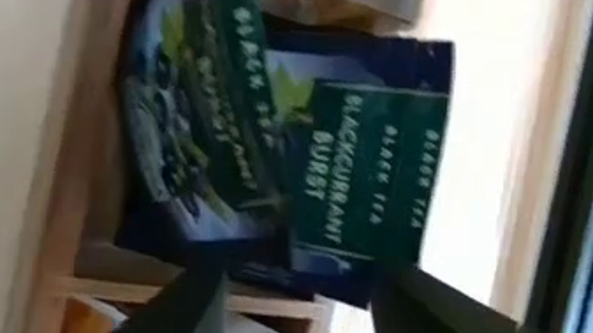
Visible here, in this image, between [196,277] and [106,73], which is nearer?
[196,277]

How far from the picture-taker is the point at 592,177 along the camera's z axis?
0.818 ft

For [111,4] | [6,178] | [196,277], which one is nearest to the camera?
[196,277]

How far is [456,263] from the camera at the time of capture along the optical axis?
23.7cm

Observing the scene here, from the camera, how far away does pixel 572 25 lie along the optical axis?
0.25 metres

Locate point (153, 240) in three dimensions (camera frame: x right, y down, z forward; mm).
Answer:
(-35, 18, 135)

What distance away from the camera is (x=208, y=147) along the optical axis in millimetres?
113

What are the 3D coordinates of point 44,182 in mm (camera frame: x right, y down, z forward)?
(-72, 5, 158)

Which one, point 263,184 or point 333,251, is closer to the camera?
point 263,184

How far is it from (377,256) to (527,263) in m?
0.14

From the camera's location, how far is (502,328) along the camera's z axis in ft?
0.25

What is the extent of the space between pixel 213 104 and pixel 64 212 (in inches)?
1.68

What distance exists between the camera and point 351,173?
0.445 feet

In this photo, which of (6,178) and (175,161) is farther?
(6,178)

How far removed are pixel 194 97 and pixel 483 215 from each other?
16.5 cm

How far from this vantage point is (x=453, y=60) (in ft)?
0.44

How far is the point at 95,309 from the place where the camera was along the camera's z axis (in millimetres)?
129

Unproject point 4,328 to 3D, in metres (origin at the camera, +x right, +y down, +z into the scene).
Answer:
(-0.084, 0.047, 0.157)

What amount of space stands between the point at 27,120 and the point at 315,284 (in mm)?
92

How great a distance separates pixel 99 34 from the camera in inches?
4.68

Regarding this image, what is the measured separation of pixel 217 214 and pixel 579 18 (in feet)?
0.67

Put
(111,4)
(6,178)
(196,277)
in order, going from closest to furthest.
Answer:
(196,277), (111,4), (6,178)

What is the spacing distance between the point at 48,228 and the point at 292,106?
0.06 meters
